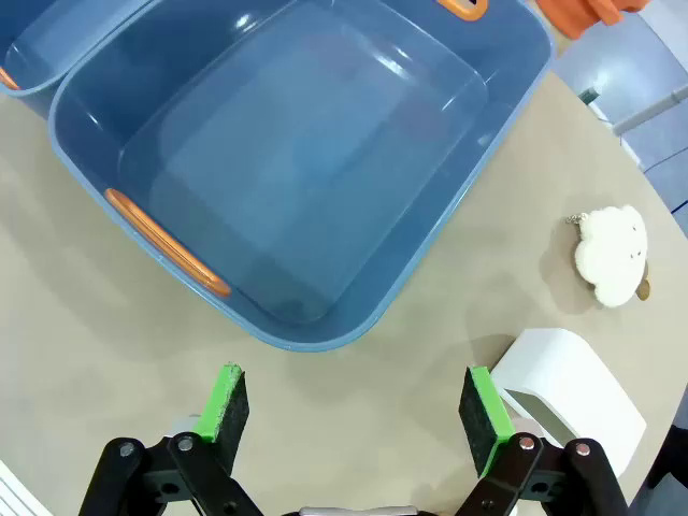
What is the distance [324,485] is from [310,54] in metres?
0.315

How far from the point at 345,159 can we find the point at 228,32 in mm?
133

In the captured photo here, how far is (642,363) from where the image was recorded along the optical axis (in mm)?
302

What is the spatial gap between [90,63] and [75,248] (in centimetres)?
13.2

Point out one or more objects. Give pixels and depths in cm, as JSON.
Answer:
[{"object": "cloud-shaped plush", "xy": [611, 256], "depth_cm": 25.9}]

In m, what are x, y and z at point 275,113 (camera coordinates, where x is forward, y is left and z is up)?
(0.257, 0.048, 0.106)

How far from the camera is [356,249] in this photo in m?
0.252

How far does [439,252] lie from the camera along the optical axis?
0.274m

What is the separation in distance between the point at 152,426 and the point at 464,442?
0.223 meters

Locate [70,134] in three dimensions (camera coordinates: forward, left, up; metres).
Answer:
(0.168, 0.150, 0.071)

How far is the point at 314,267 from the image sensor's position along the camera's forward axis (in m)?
0.247

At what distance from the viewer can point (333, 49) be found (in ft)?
0.893

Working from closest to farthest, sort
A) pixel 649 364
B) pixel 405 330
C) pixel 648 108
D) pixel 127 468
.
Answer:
pixel 127 468 < pixel 405 330 < pixel 649 364 < pixel 648 108

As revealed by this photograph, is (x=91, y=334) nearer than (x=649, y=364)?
Yes

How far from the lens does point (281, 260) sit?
244mm

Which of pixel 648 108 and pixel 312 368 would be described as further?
pixel 648 108

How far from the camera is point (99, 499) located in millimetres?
65

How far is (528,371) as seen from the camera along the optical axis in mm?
220
